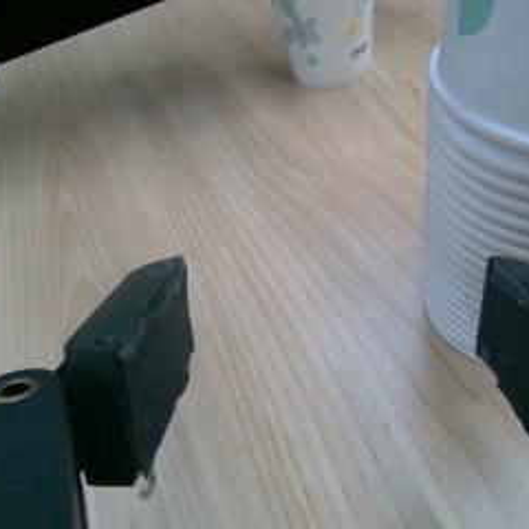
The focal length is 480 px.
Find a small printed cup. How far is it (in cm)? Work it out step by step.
Position in the image: (325, 25)
Edges: (285, 44), (371, 44)
Span in pixels = 371 - 285 = 86 px
True span: about 5.4 cm
Depth = focal length * true span / span in pixels = 480 * 5.4 / 86 = 30.1 cm
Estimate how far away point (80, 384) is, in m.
0.066
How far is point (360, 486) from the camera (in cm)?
15.9
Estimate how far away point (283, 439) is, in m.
0.173
